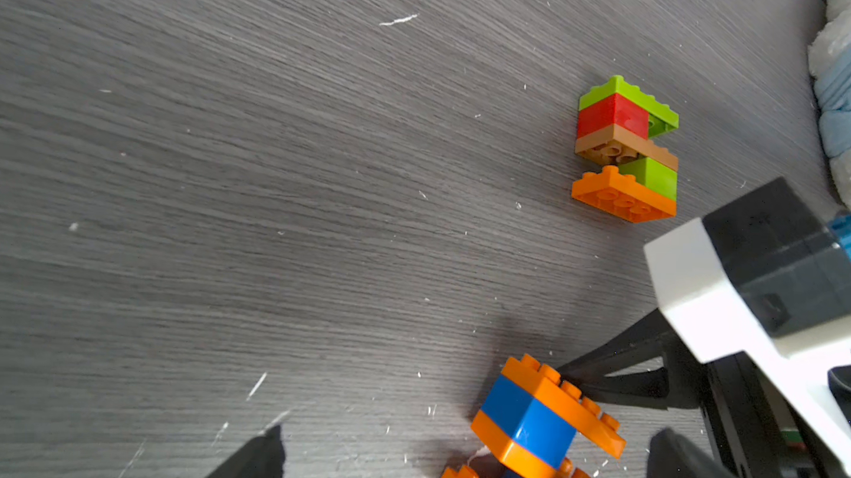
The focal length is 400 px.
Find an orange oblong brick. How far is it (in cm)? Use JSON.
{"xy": [600, 429], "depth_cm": 19.0}
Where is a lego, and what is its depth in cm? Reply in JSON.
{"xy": [608, 191], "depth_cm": 24.0}
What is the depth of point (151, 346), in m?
0.141
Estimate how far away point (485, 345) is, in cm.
21.1
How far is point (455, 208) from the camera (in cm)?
21.1
